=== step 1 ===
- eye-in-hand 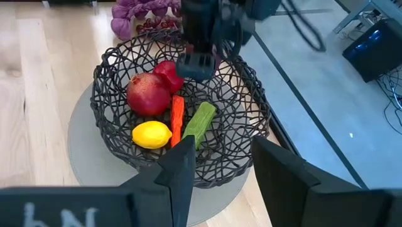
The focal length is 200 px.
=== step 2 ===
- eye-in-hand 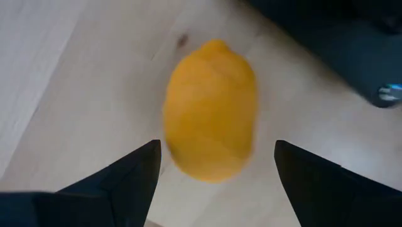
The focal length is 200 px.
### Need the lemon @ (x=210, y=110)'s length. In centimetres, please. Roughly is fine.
7 centimeters

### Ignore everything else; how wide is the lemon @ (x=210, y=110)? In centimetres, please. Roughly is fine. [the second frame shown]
5 centimeters

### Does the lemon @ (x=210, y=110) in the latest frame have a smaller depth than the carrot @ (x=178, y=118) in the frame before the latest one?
Yes

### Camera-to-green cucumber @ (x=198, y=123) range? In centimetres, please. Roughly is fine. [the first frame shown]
40 centimeters

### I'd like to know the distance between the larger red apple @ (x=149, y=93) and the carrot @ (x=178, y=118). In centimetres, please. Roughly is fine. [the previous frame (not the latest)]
8 centimeters

